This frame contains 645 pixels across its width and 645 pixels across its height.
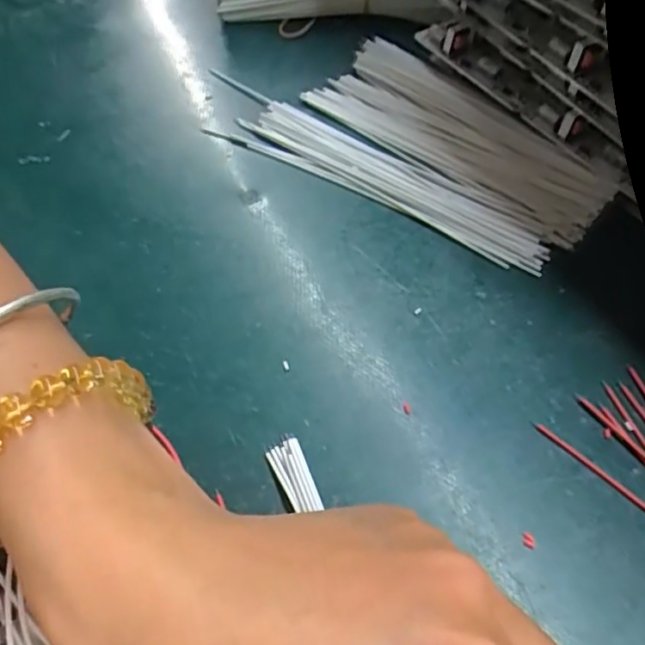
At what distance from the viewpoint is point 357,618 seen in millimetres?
113

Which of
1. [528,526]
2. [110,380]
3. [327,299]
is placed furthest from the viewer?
[327,299]

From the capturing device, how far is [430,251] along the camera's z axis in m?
0.24

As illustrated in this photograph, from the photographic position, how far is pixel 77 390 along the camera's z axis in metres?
0.15

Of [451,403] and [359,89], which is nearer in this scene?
[451,403]

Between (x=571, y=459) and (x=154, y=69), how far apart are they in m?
0.26

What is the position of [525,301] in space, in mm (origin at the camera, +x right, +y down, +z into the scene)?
(78, -8, 230)

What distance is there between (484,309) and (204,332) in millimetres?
105

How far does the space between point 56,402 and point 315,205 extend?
14.6 centimetres

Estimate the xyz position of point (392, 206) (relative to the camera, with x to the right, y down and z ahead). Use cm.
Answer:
(2.9, -4.9, 25.2)

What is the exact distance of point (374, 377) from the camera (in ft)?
0.69

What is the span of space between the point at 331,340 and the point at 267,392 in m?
0.03

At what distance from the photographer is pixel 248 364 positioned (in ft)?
0.69

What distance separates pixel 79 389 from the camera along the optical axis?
147 mm

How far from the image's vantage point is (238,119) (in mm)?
278

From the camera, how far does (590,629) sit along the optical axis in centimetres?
16.9

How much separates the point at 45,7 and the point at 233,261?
0.721 feet

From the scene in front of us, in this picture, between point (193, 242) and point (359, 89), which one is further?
point (359, 89)

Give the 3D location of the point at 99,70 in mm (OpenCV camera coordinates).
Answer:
(-111, -125, 299)

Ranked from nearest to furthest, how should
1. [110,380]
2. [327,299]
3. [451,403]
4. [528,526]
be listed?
[110,380], [528,526], [451,403], [327,299]

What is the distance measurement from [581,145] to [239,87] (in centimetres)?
16.1

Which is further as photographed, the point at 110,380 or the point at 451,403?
the point at 451,403

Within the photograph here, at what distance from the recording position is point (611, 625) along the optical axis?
17.0cm
